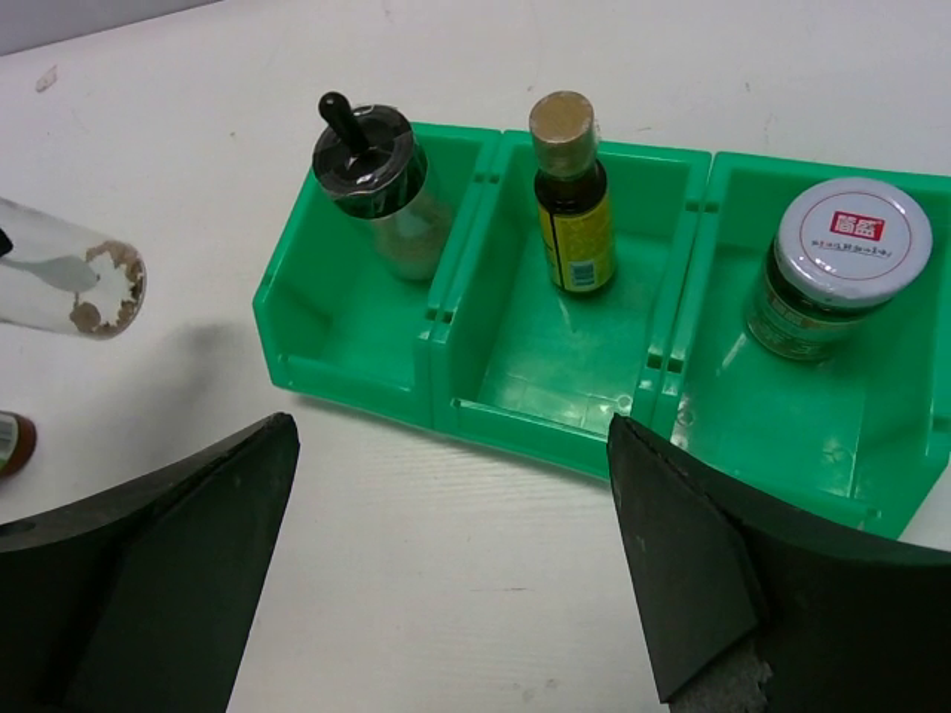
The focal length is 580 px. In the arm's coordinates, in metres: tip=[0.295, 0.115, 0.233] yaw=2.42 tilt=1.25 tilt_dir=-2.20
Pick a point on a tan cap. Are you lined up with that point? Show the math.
Tan cap: at (562, 127)
Spot straight below the gripper: (561, 516)
Offset right in the picture ≈ 0.026 m
Offset up in the picture ≈ 0.146 m
Picture right, in the arm's axes = (cos(yaw), sin(yaw)) = (cos(2.42), sin(2.42)) = (-0.751, 0.661)
Picture up, in the arm's axes = (-sin(yaw), cos(yaw)) = (-0.661, -0.751)
Move = offset right · picture right + offset up · picture up = 0.026 · (-0.751, 0.661) + 0.146 · (-0.661, -0.751) = (-0.116, -0.092) m
Goal = tip + move = (0.295, 0.115) + (-0.116, -0.092) = (0.179, 0.023) m
Distance to move = √((-0.116)² + (-0.092)²) = 0.148 m
Lined up (within 0.02 m)? 0.148 ≥ 0.02, so no
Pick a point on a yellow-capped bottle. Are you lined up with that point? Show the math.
Yellow-capped bottle: at (569, 178)
Spot straight below the gripper: (561, 516)
Offset right in the picture ≈ 0.026 m
Offset up in the picture ≈ 0.140 m
Picture right, in the arm's axes = (cos(yaw), sin(yaw)) = (cos(2.42), sin(2.42)) = (-0.751, 0.661)
Picture up, in the arm's axes = (-sin(yaw), cos(yaw)) = (-0.661, -0.751)
Move = offset right · picture right + offset up · picture up = 0.026 · (-0.751, 0.661) + 0.140 · (-0.661, -0.751) = (-0.112, -0.088) m
Goal = tip + move = (0.295, 0.115) + (-0.112, -0.088) = (0.183, 0.027) m
Distance to move = √((-0.112)² + (-0.088)²) = 0.142 m
Lined up (within 0.02 m)? 0.142 ≥ 0.02, so no
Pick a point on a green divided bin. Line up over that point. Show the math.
Green divided bin: at (840, 437)
Spot straight below the gripper: (561, 516)
Offset right in the picture ≈ 0.157 m
Offset up in the picture ≈ 0.040 m
Picture right, in the arm's axes = (cos(yaw), sin(yaw)) = (cos(2.42), sin(2.42)) = (-0.751, 0.661)
Picture up, in the arm's axes = (-sin(yaw), cos(yaw)) = (-0.661, -0.751)
Move = offset right · picture right + offset up · picture up = 0.157 · (-0.751, 0.661) + 0.040 · (-0.661, -0.751) = (-0.144, 0.074) m
Goal = tip + move = (0.295, 0.115) + (-0.144, 0.074) = (0.151, 0.189) m
Distance to move = √((-0.144)² + 0.074²) = 0.162 m
Lined up already (within 0.02 m)? 0.162 ≥ 0.02, so no
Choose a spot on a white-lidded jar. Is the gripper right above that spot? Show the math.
White-lidded jar: at (853, 241)
Spot straight below the gripper: (561, 516)
Offset right in the picture ≈ 0.148 m
Offset up in the picture ≈ 0.107 m
Picture right, in the arm's axes = (cos(yaw), sin(yaw)) = (cos(2.42), sin(2.42)) = (-0.751, 0.661)
Picture up, in the arm's axes = (-sin(yaw), cos(yaw)) = (-0.661, -0.751)
Move = offset right · picture right + offset up · picture up = 0.148 · (-0.751, 0.661) + 0.107 · (-0.661, -0.751) = (-0.182, 0.017) m
Goal = tip + move = (0.295, 0.115) + (-0.182, 0.017) = (0.113, 0.132) m
Distance to move = √((-0.182)² + 0.017²) = 0.183 m
Lined up (within 0.02 m)? 0.183 ≥ 0.02, so no
